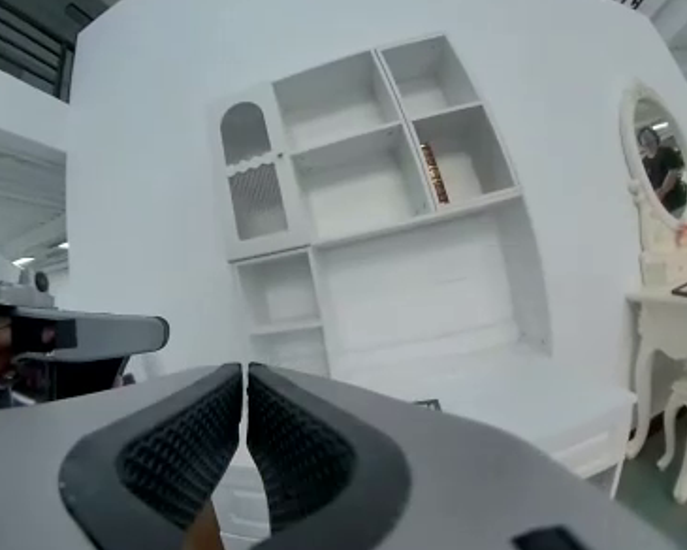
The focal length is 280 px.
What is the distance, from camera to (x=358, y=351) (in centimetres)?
117.9

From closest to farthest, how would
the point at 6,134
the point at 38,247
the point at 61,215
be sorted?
the point at 6,134 < the point at 61,215 < the point at 38,247

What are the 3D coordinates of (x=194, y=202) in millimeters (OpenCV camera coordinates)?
(-685, -331, 1172)

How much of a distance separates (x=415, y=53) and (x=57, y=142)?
7.492ft

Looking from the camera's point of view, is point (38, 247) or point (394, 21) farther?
point (38, 247)

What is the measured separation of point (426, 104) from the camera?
110.6 cm

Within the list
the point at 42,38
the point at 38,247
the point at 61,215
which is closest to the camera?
the point at 42,38

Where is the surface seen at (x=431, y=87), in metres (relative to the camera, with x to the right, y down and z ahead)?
(0.426, -0.769, 1.098)

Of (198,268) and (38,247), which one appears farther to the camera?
(38,247)

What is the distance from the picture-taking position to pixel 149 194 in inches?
46.83

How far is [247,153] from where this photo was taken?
3.013 ft

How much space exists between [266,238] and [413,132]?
597mm

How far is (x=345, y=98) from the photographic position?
1124mm

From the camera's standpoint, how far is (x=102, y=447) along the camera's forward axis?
1.73 inches

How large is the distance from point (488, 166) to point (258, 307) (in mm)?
1002

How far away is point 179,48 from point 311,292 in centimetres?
161.1

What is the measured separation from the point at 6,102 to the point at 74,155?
1.993 ft

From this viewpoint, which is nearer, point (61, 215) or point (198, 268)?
point (198, 268)

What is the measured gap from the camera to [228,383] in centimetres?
9.9

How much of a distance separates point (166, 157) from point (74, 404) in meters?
1.53

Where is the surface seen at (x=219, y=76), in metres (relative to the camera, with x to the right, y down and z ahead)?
(-0.587, -1.028, 1.143)

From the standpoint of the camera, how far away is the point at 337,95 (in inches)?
43.08

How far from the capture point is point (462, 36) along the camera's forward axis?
1.08m
